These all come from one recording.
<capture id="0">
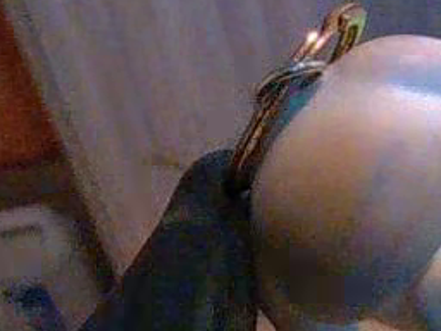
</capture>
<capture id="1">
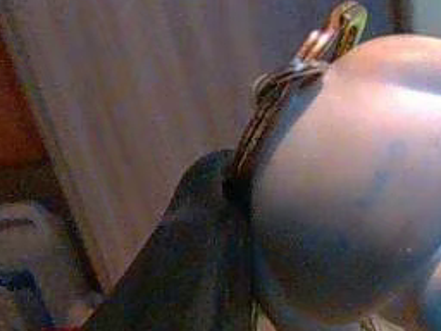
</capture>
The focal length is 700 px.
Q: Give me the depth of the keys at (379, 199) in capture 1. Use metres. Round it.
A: 0.07
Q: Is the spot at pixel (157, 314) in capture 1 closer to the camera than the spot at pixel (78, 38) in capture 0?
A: Yes
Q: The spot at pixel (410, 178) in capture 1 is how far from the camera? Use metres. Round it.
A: 0.07
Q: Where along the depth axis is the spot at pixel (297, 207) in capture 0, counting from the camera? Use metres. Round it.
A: 0.08
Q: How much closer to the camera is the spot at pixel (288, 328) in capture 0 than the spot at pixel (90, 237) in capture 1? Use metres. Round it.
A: 1.03
